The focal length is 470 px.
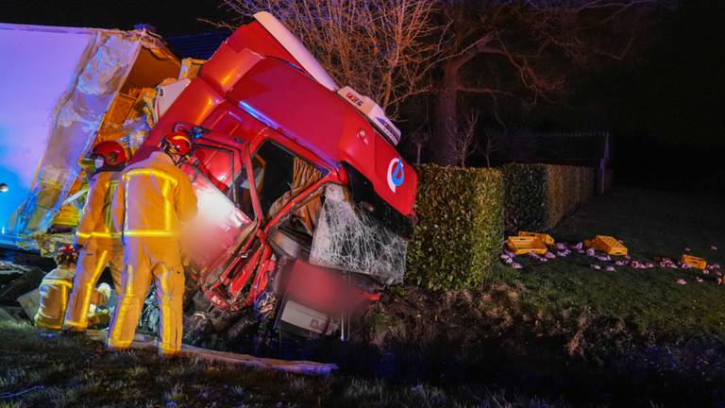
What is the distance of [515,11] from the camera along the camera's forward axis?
33.3 feet

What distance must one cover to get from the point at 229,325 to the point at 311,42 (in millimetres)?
3899

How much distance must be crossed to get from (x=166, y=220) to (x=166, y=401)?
4.64 ft

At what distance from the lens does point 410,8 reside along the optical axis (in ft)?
20.9

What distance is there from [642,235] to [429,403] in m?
8.55

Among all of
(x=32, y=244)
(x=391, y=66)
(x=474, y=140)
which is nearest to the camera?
(x=32, y=244)

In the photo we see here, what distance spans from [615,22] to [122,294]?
1101 centimetres

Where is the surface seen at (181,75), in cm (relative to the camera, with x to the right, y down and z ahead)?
(-212, -151, 549)

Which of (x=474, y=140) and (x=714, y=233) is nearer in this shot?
(x=714, y=233)

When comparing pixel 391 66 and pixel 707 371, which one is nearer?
pixel 707 371

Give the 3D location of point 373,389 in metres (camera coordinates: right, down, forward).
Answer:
(0.07, 1.16, 2.93)

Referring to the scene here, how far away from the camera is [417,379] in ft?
12.1

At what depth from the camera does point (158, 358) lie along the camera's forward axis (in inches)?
132

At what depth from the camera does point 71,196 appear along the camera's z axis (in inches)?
204

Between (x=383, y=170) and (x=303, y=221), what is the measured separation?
107cm

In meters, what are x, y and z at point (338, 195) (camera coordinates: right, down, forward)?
(-0.24, -0.09, 4.59)

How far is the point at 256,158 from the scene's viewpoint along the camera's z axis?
5262mm

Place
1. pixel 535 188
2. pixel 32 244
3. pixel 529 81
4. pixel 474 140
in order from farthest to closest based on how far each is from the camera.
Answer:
pixel 474 140 → pixel 529 81 → pixel 535 188 → pixel 32 244

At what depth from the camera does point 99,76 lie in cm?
539

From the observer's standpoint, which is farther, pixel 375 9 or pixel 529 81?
pixel 529 81

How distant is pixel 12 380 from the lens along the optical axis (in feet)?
8.76

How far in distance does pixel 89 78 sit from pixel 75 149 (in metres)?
0.83

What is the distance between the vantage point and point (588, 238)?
356 inches
